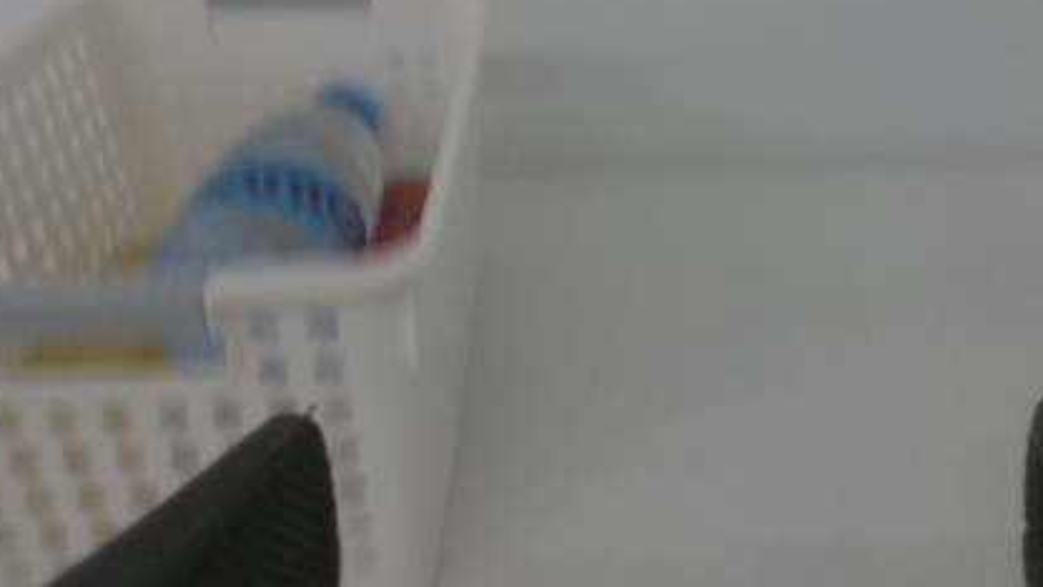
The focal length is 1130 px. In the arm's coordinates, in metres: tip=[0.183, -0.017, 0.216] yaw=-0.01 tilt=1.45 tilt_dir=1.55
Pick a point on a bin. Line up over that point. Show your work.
Bin: at (219, 422)
Going straight down, the gripper lands: below the picture
Gap right in the picture ≈ -0.121 m
Gap up in the picture ≈ 0.164 m
Picture right, in the arm's axes = (cos(yaw), sin(yaw)) = (cos(-0.01), sin(-0.01)) = (1.000, -0.010)
Picture up, in the arm's axes = (-sin(yaw), cos(yaw)) = (0.010, 1.000)
Move = gap right × picture right + gap up × picture up = -0.121 × (1.000, -0.010) + 0.164 × (0.010, 1.000) = (-0.119, 0.165) m
New position = tip + move = (0.183, -0.017) + (-0.119, 0.165) = (0.064, 0.148) m
Distance to move = √((-0.119)² + 0.165²) = 0.203 m
Lined up already (within 0.02 m)? 0.203 ≥ 0.02, so no
